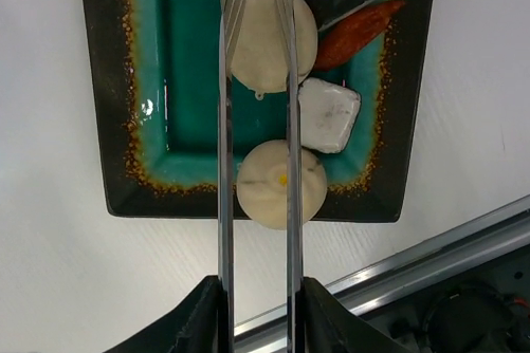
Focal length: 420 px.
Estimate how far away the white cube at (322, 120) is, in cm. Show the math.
Physical size ~ 4.0 cm
Opposite edges: (314, 149), (334, 85)
Size in pixels = sqrt((334 - 314)**2 + (149 - 85)**2) = 67 px
Distance = focal length * physical size / size in pixels = 420 * 4.0 / 67 = 25.1 cm
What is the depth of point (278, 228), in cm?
27.2
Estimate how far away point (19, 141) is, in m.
0.301
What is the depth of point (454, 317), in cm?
30.0
